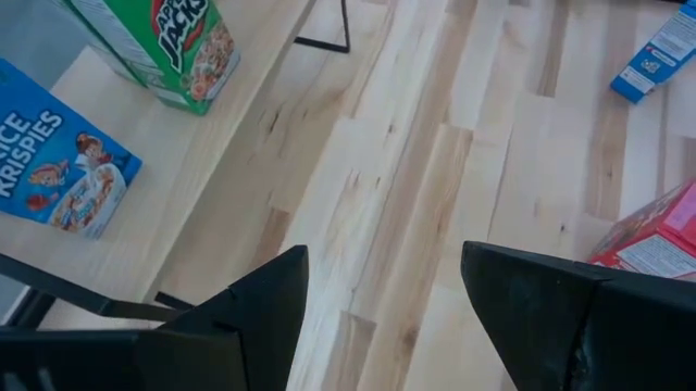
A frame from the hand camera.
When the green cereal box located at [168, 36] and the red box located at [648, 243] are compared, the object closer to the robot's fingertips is the green cereal box.
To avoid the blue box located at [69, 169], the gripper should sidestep right.
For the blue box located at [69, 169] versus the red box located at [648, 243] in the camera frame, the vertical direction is up.
